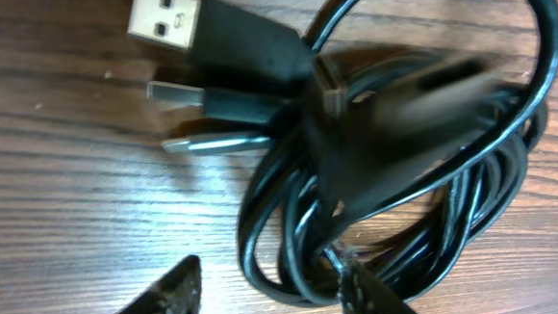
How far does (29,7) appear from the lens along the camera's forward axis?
6.7 centimetres

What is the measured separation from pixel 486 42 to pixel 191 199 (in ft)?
0.362

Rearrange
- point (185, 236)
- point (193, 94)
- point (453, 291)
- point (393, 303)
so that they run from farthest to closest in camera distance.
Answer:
point (453, 291), point (185, 236), point (193, 94), point (393, 303)

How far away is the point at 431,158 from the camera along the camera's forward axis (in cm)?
9.0

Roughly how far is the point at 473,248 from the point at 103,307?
0.629 ft

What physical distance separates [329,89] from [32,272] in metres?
0.120

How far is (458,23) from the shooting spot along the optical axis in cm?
9.5

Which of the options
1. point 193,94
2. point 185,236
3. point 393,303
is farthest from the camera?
point 185,236

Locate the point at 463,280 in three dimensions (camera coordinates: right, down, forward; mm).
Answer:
(118, 79, 198)

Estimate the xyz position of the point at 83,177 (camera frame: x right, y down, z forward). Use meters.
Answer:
(-0.059, 0.006, 0.093)

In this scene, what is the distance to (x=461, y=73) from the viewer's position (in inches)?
3.75

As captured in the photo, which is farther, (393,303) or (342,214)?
(342,214)

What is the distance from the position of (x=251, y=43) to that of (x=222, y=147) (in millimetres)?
32

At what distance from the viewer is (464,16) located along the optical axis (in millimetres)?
94

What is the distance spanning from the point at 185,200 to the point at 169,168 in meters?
0.015

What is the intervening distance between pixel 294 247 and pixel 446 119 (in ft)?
0.212

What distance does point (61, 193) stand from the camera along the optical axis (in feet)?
0.309

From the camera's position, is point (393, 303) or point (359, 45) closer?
point (393, 303)

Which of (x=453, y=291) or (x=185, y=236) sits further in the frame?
(x=453, y=291)

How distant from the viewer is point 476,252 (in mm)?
181

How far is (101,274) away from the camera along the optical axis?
118 mm

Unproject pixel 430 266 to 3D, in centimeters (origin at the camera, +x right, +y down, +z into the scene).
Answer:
(7.3, 5.3, 14.9)

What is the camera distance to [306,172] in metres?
0.097
